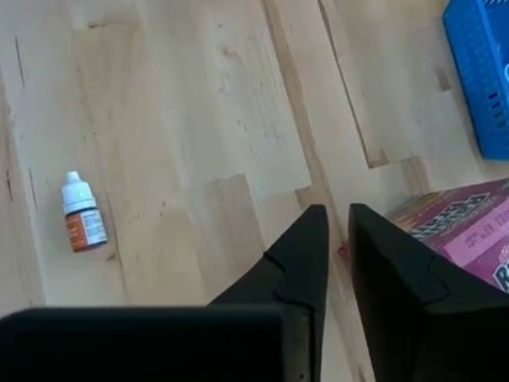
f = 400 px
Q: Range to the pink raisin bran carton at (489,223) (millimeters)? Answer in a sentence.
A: The pink raisin bran carton at (489,223) appears at a camera distance of 170 millimeters.
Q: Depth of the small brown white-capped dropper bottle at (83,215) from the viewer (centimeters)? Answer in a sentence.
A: Relative to the camera, the small brown white-capped dropper bottle at (83,215) sits at a depth of 23.4 centimeters.
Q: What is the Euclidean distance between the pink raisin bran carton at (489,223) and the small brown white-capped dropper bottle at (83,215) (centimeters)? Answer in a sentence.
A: The distance separating the pink raisin bran carton at (489,223) and the small brown white-capped dropper bottle at (83,215) is roughly 21.8 centimeters.
